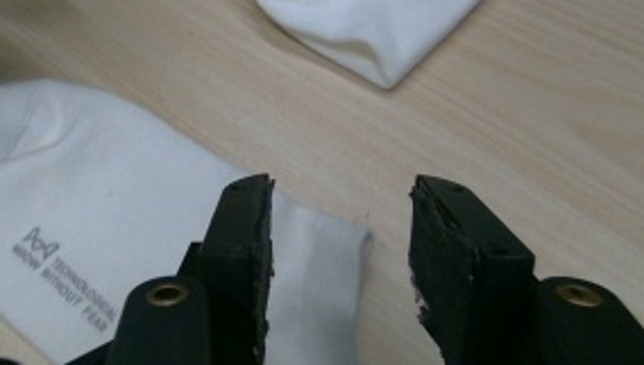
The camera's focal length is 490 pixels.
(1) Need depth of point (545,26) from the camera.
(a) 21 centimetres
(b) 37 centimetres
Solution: a
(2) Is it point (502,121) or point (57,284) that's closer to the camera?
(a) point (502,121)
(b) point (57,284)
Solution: b
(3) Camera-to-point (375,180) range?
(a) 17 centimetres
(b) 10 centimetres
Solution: a
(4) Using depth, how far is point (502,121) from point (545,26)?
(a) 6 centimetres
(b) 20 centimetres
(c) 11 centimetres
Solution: a
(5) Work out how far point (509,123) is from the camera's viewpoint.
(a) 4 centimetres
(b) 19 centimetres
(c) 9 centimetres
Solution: b
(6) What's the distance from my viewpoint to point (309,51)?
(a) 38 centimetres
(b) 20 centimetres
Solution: b
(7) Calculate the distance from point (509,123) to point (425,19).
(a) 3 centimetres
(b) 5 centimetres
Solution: b
